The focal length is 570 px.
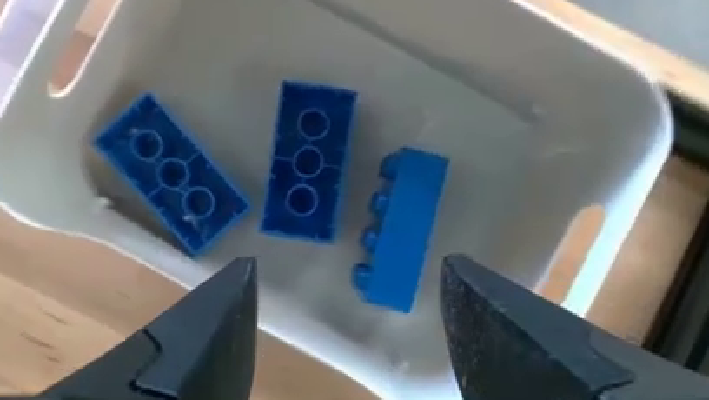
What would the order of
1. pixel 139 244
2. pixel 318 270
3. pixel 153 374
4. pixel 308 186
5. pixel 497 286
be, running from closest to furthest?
1. pixel 153 374
2. pixel 497 286
3. pixel 139 244
4. pixel 308 186
5. pixel 318 270

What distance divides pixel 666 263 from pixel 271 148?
19.4cm

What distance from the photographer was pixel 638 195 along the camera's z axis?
19.2 centimetres

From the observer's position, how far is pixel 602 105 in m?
0.21

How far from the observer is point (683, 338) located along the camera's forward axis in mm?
268

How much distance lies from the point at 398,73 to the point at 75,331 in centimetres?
19.1

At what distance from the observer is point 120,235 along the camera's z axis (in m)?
0.21

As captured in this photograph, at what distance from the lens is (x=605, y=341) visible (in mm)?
74

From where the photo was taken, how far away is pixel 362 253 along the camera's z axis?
0.26m

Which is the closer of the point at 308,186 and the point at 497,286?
the point at 497,286

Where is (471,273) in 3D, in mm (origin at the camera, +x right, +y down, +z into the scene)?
(19, 12, 97)

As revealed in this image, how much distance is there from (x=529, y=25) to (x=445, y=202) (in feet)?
0.31

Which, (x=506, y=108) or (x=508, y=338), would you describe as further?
(x=506, y=108)

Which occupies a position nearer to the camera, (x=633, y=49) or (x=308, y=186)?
(x=308, y=186)

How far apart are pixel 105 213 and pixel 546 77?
0.616 ft

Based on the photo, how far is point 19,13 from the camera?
0.683 feet

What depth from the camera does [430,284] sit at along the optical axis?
0.875ft

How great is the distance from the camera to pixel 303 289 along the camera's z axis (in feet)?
0.86

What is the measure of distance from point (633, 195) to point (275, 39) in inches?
6.27

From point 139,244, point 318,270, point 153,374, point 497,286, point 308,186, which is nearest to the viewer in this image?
point 153,374

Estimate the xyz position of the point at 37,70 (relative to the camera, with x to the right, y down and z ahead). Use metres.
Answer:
(-0.104, -0.042, 0.174)

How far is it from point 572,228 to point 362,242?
8.5 centimetres

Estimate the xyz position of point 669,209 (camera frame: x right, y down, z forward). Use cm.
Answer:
(14.8, 0.4, 28.0)
